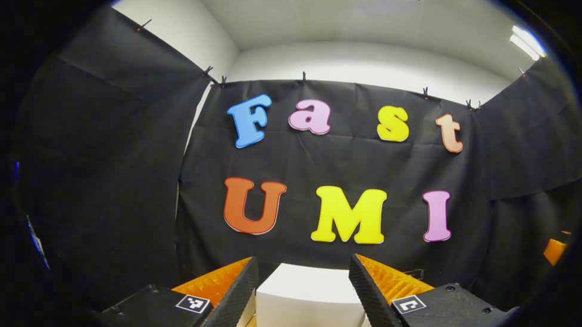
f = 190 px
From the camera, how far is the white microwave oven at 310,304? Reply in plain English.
32.4cm, roughly.
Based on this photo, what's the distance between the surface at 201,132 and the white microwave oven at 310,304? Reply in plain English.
Straight line: 103.0cm.
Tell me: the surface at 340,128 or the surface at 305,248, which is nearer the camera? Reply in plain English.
The surface at 305,248 is closer to the camera.
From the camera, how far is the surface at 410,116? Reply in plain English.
That's 89.2cm.
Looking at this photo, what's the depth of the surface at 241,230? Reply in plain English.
That's 81.1cm.
